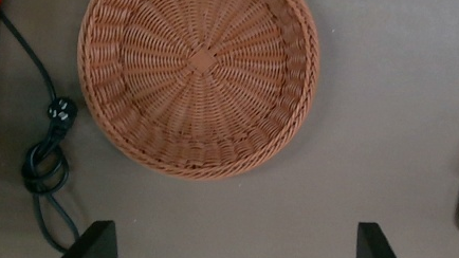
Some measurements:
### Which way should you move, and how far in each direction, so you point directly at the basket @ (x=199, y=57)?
7.9 cm to the left; 4.1 cm up

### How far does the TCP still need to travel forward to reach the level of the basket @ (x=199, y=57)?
39.0 cm

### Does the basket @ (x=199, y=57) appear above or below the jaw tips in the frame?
above

